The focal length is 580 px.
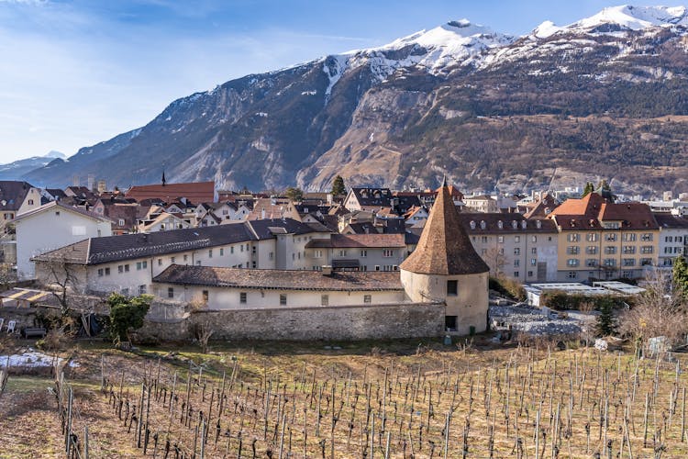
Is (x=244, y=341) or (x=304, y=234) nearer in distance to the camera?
(x=244, y=341)

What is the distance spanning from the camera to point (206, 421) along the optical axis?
2045cm

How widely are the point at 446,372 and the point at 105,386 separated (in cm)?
1887

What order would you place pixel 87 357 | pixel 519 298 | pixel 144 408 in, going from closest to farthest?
pixel 144 408, pixel 87 357, pixel 519 298

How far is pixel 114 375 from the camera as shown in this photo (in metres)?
26.8

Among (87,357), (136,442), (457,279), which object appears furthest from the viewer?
(457,279)

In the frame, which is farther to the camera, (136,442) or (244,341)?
(244,341)

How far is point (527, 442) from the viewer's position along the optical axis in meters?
20.6

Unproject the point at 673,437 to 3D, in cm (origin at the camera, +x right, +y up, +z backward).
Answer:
(1225, -772, -2172)

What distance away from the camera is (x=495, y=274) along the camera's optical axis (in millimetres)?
77188

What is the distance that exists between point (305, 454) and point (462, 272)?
29.2m

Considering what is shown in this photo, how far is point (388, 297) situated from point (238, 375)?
18.6 meters

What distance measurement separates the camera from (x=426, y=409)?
82.0 feet

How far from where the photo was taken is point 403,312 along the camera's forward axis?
43.4 meters

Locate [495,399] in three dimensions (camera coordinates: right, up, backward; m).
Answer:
(6.99, -7.83, -26.91)

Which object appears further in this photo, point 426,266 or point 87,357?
point 426,266

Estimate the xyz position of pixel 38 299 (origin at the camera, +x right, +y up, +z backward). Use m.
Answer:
(-19.68, -4.53, -37.72)

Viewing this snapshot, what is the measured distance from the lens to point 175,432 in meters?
19.0

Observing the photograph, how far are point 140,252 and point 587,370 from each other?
3388cm

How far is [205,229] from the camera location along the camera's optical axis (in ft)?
196

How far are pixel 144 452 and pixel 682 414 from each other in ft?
70.5

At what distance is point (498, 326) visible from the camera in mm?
47688

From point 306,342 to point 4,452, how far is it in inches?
1041
